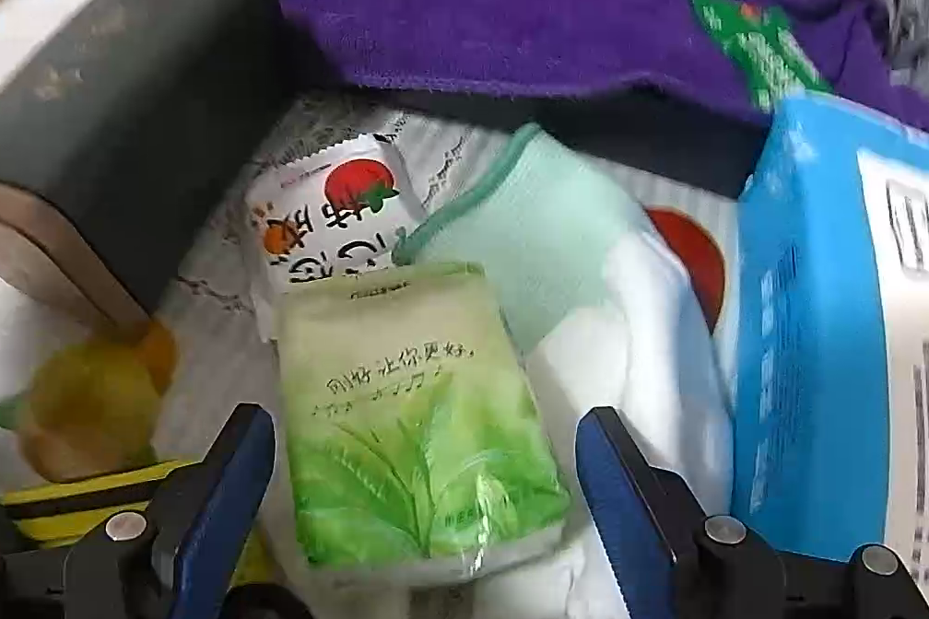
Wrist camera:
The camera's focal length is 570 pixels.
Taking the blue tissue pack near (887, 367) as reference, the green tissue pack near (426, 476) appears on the left side in the photo.
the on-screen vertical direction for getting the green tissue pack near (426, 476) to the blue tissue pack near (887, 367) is up
